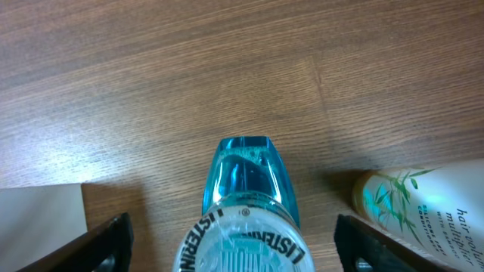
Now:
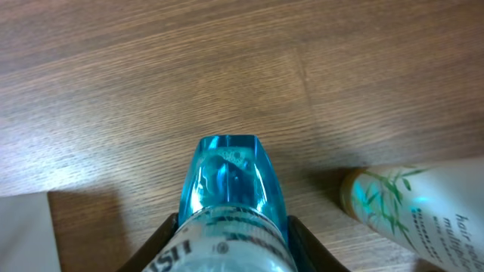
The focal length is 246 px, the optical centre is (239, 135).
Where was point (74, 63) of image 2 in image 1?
[108, 68]
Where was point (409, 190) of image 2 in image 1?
[416, 188]
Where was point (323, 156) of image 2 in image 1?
[336, 158]
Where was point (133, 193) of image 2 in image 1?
[157, 188]
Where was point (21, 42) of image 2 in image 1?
[63, 49]
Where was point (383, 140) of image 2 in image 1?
[395, 144]
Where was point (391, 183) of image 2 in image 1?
[400, 182]
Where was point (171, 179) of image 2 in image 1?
[193, 176]
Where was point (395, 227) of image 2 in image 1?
[403, 223]
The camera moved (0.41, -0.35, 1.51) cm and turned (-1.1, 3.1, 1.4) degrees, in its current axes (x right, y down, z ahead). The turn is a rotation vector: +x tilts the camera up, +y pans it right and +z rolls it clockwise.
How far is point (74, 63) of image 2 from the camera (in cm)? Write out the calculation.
Same point in image 1: (108, 68)
Lens distortion: small
With the camera's turn undone = (108, 68) rotated by (1.1, -3.1, -1.4) degrees = (88, 64)
Shift in x = 88 - 74 = 14 px
Pixels from centre = 88 - 239 = -151 px
Depth = (focal length * move right - pixels from centre * move ahead) / shift = (246 * 0.41 - (-151) * 1.51) / 14 = (100.86 - (-228.01)) / 14 = 328.87 / 14 = 23.5 cm
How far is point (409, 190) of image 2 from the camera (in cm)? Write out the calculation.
Same point in image 1: (416, 188)
Lens distortion: small
With the camera's turn undone = (416, 188) rotated by (1.1, -3.1, -1.4) degrees = (397, 177)
Shift in y = 177 - 190 = -13 px
Pixels from centre = 177 - 135 = 42 px
Depth = (focal length * move down - pixels from centre * move ahead) / shift = (246 * (-0.35) - 42 * 1.51) / (-13) = (-86.1 - 63.42) / (-13) = -149.52 / (-13) = 11.5 cm
